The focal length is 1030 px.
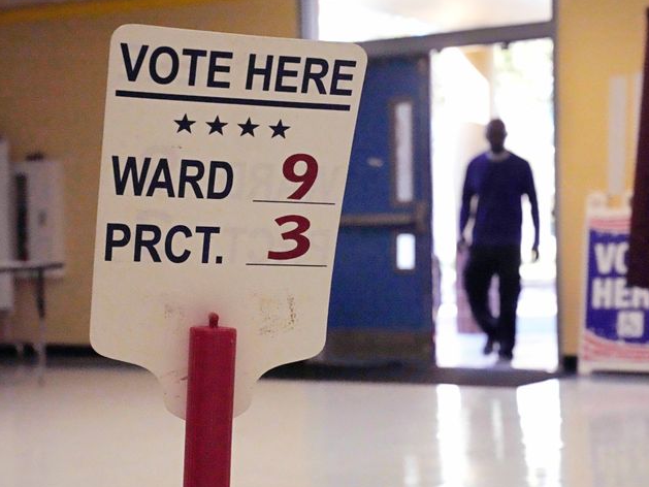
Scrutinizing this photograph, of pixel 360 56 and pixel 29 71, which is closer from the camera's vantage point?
pixel 360 56

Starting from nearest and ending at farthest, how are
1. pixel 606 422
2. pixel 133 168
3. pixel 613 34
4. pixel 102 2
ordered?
pixel 133 168 < pixel 606 422 < pixel 613 34 < pixel 102 2

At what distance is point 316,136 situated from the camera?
153 centimetres

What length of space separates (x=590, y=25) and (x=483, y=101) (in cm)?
652

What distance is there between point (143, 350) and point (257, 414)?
3.38 m

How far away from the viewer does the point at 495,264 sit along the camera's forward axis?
6710mm

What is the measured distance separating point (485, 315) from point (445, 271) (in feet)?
14.8

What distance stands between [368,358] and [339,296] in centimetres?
45

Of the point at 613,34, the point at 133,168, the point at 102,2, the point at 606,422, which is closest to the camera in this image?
the point at 133,168

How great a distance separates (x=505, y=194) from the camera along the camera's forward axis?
6.71m

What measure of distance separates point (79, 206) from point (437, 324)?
403 centimetres

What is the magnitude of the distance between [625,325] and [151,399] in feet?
8.78

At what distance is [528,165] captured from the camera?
6.70 m

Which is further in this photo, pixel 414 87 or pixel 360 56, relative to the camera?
pixel 414 87

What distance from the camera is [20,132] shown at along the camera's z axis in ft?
24.8

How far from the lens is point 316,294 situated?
1562 millimetres

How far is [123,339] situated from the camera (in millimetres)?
1490

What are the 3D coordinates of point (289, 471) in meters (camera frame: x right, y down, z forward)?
(-0.12, 0.79, 3.54)

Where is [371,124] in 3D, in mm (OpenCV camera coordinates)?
(306, -769, 6611)

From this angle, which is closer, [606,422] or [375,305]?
[606,422]

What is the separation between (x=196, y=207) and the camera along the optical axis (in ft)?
4.88

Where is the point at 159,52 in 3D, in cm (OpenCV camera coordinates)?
(-23, -27, 145)

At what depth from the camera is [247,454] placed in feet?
12.6
